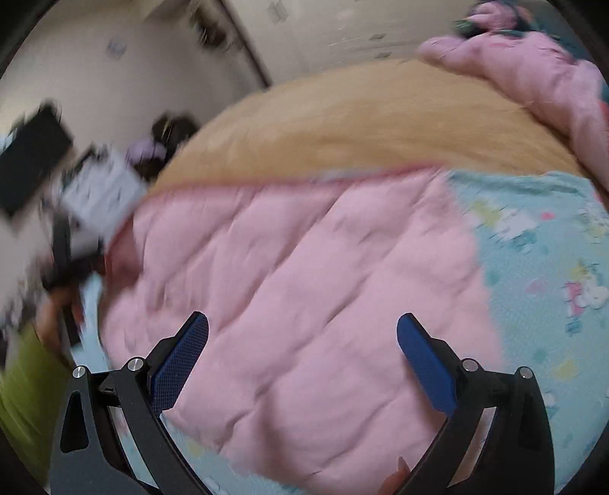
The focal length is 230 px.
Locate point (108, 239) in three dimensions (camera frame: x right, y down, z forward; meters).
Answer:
(-1.277, -0.072, 1.137)

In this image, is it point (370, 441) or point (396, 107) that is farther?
point (396, 107)

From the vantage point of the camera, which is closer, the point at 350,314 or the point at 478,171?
the point at 350,314

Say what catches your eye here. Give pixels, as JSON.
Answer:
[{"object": "jacket", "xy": [304, 304]}]

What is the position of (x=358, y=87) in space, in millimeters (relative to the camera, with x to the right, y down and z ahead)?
(217, -639, 734)

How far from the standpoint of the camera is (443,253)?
239 mm

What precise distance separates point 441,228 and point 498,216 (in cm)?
9.7

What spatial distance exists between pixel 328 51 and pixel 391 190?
2191mm

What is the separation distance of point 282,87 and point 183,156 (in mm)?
741

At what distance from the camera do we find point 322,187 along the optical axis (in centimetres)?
37.3

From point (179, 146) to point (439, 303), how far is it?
2.036 metres

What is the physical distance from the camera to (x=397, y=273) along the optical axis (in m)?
0.230

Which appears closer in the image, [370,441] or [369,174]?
[370,441]

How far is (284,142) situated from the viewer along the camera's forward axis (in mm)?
567

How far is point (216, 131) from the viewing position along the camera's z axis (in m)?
0.970

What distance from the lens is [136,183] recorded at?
4.360ft

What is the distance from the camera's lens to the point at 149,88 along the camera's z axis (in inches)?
60.84

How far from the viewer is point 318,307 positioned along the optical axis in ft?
0.790
